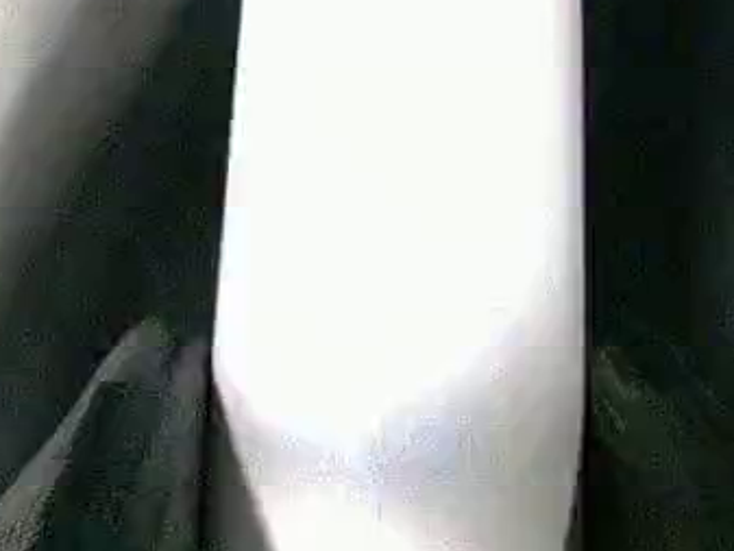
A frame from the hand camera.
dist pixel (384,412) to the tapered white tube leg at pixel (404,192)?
2.5 cm

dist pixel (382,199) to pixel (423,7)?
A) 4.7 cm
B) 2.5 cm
B

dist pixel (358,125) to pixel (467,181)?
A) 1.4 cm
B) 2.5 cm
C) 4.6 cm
A

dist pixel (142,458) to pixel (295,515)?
1.9 cm

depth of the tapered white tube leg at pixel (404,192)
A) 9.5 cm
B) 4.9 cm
A

